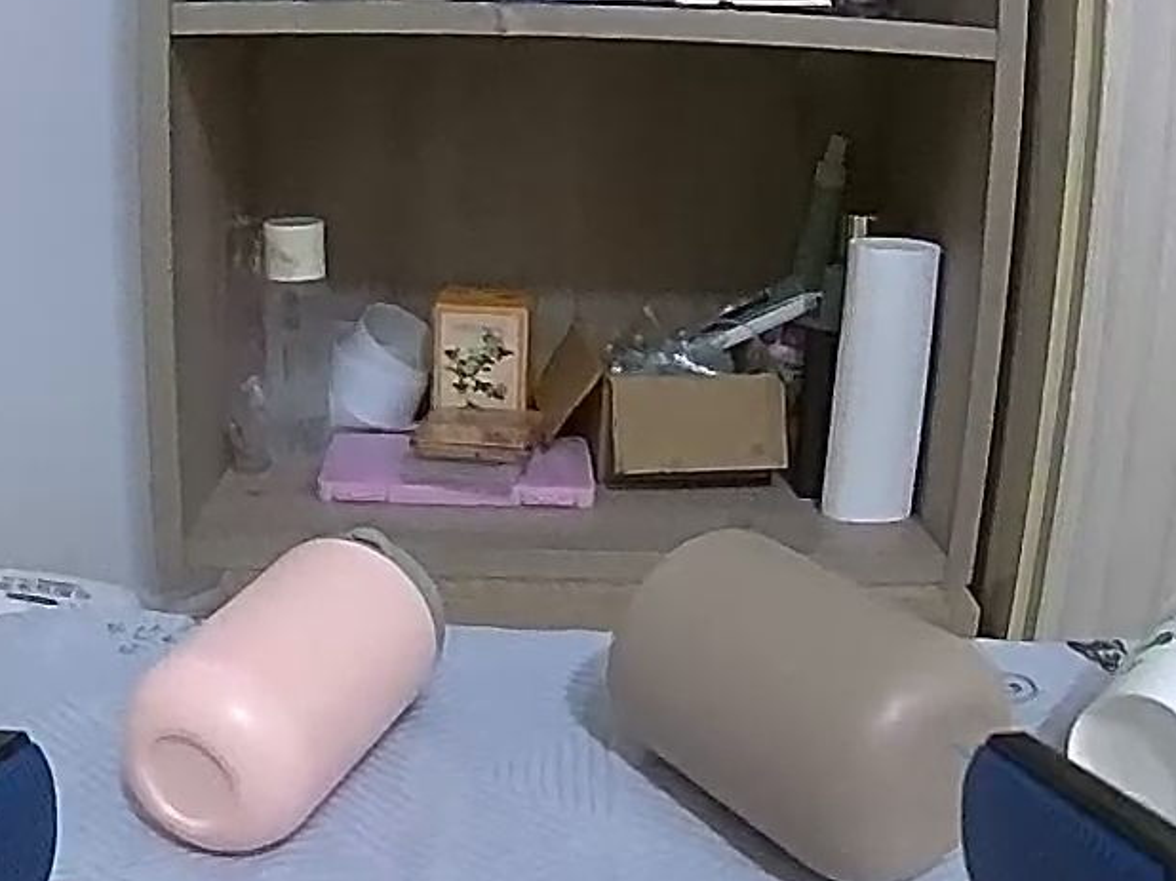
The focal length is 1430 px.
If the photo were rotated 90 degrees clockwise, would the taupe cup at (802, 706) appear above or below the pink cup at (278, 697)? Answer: below
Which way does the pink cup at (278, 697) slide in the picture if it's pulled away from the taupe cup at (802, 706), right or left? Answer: left
